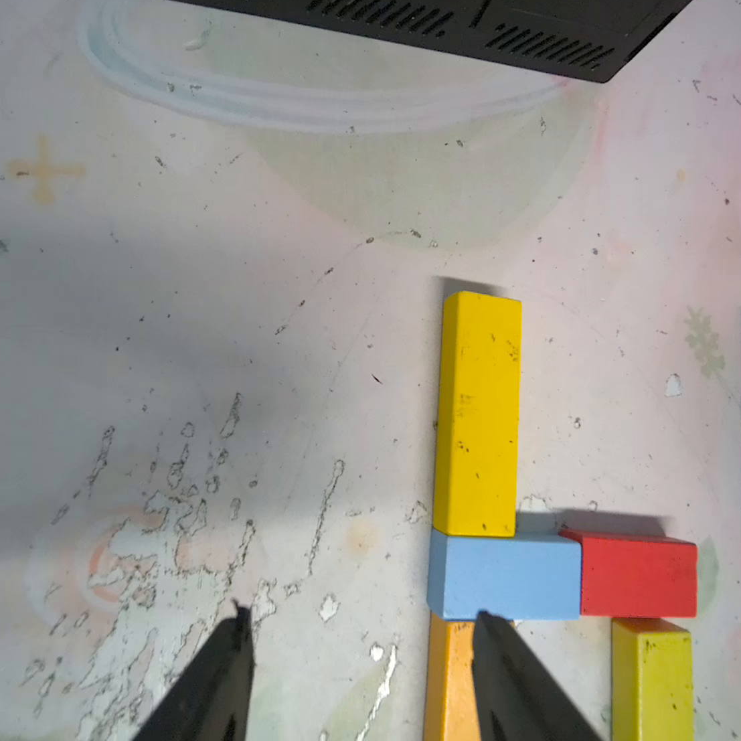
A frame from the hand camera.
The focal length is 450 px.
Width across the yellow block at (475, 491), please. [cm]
Looks like 3.3 cm.
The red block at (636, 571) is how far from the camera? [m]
The red block at (636, 571) sits about 0.190 m away.
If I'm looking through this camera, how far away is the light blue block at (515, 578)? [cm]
Looks like 17.5 cm.
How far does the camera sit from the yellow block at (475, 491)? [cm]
Estimated at 17.5 cm.
